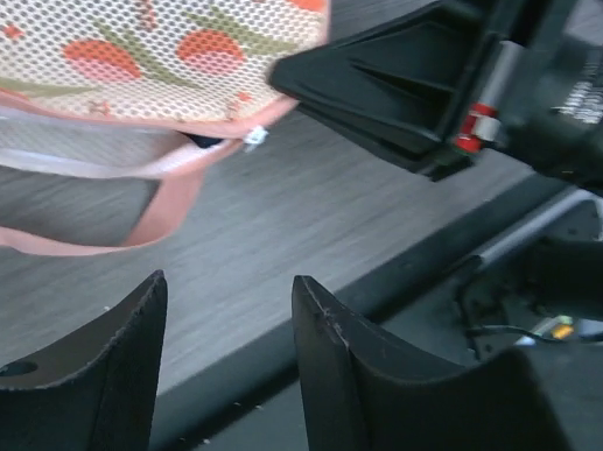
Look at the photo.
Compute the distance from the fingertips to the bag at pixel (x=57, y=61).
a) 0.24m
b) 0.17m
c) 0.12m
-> c
